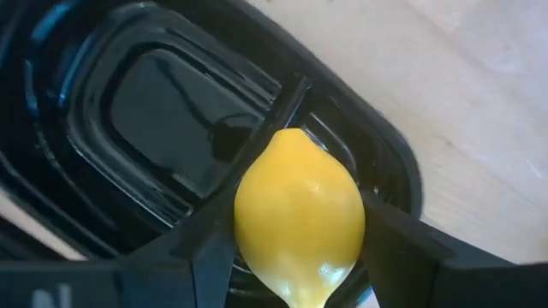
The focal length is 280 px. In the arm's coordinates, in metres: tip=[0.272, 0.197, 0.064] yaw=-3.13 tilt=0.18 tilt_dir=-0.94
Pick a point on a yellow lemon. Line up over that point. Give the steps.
Yellow lemon: at (300, 216)
Where the gripper would land: (300, 201)
Offset right in the image ~ 0.000 m
Offset up in the image ~ 0.005 m, ignoring height (the point only appears below the landing spot because of the viewpoint)
Image right, in the arm's axes = (cos(yaw), sin(yaw)) = (cos(-3.13), sin(-3.13)) = (-1.000, -0.012)
Image up, in the arm's axes = (-sin(yaw), cos(yaw)) = (0.012, -1.000)
Move = offset right * image right + offset up * image up = 0.000 * (-1.000, -0.012) + 0.005 * (0.012, -1.000) = (0.000, -0.005) m
Target = tip + move = (0.272, 0.197) + (0.000, -0.005) = (0.272, 0.192) m
Distance to move = sqrt(0.000**2 + (-0.005)**2) = 0.005 m
Lined up already (within 0.02 m)? 0.005 < 0.02, so yes
